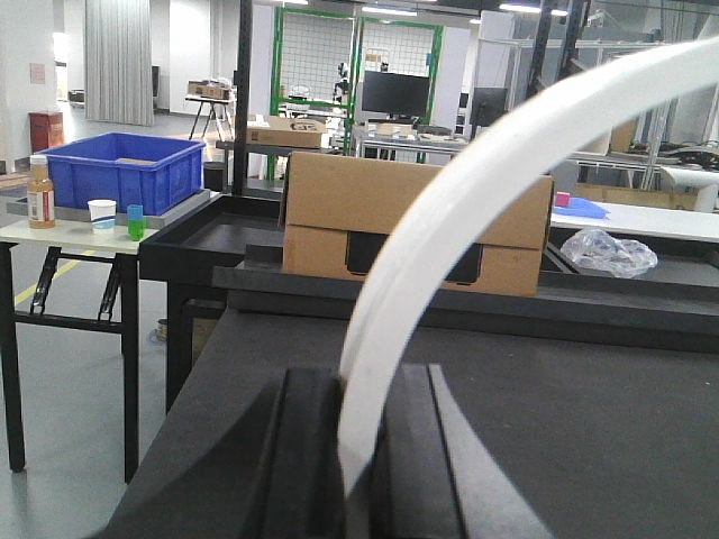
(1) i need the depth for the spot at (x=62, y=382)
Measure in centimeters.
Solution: It's roughly 189.5 centimeters from the lens.
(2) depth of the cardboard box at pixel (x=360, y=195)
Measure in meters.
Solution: Close to 0.955 meters.
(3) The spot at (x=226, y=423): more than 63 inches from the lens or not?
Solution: no
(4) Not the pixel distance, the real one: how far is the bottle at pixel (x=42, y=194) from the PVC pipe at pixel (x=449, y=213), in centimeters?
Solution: They're about 151.7 centimeters apart.
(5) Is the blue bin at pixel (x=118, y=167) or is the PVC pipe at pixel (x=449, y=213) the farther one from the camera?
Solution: The blue bin.
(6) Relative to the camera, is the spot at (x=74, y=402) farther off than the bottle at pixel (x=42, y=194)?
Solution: yes
